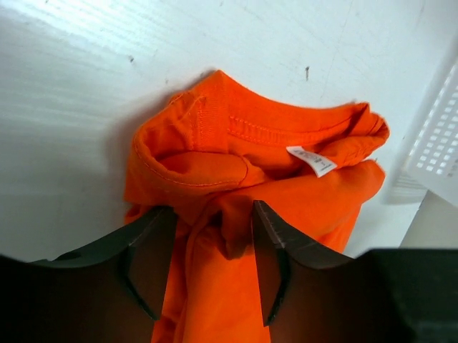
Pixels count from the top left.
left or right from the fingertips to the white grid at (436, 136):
right
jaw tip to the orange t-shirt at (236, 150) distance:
3.9 centimetres
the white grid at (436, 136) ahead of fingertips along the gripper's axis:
20.7 centimetres
